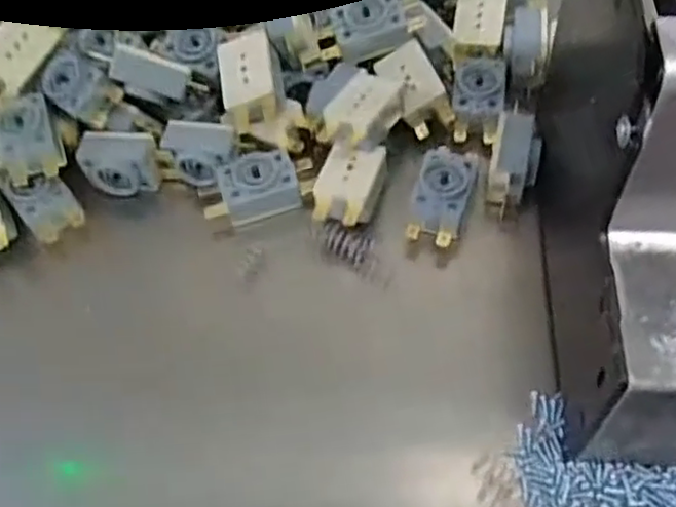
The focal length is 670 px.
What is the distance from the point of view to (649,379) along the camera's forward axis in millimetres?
193

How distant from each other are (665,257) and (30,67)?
307mm

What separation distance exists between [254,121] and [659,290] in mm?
204

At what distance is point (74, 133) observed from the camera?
0.355 metres

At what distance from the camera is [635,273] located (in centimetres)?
21.1

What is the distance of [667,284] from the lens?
208 millimetres

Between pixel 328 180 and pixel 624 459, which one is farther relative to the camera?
pixel 328 180

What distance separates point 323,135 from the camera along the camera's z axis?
1.069 ft

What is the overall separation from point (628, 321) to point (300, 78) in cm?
22.1

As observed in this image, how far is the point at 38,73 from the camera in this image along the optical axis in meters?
0.347

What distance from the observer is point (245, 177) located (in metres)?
0.328

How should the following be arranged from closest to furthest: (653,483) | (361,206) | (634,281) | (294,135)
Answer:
(634,281) < (653,483) < (361,206) < (294,135)

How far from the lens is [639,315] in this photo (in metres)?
0.204

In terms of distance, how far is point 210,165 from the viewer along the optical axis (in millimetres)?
337

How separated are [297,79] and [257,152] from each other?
53mm

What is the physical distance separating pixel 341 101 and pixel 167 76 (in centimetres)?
8.7

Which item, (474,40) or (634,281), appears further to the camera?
(474,40)

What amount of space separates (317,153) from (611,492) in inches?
8.08

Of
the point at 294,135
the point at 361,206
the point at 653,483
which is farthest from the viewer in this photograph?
the point at 294,135

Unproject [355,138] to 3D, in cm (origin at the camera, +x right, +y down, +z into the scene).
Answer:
(0.9, -5.5, 32.0)

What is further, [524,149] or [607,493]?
[524,149]

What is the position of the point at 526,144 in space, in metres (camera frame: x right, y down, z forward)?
(0.088, -0.051, 0.316)

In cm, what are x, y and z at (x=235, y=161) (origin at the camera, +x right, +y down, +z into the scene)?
(-5.0, -4.5, 33.2)
